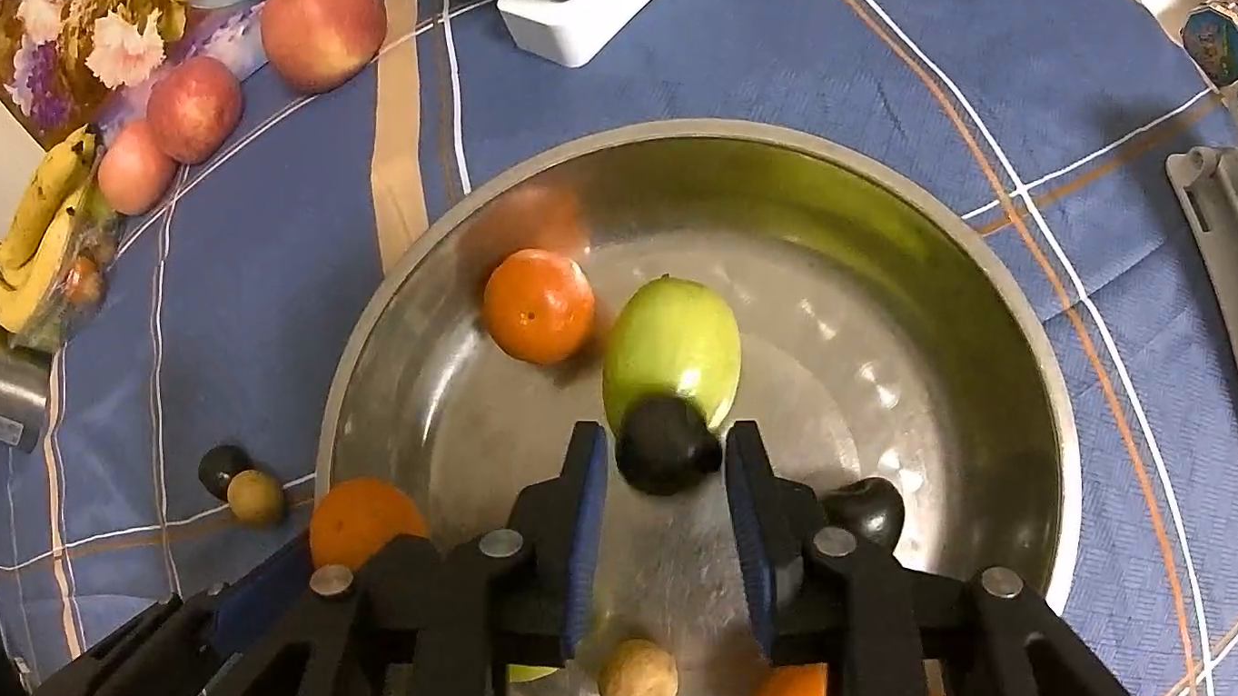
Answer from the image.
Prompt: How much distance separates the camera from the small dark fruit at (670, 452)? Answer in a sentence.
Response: Along the camera's viewing axis, the small dark fruit at (670, 452) is 12.6 centimeters out.

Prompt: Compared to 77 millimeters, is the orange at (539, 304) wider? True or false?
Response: false

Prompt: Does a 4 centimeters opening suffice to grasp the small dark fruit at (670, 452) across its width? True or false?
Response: true

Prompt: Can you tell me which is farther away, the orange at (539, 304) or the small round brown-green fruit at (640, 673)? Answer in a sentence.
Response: Comparing the small round brown-green fruit at (640, 673) and the orange at (539, 304), the more distant object is the orange.

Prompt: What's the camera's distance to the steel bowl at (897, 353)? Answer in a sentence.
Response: The distance between the lens and the steel bowl at (897, 353) is 16.7 centimeters.

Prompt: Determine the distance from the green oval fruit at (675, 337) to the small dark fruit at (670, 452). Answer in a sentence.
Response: The Euclidean distance from the green oval fruit at (675, 337) to the small dark fruit at (670, 452) measures 3.3 centimeters.

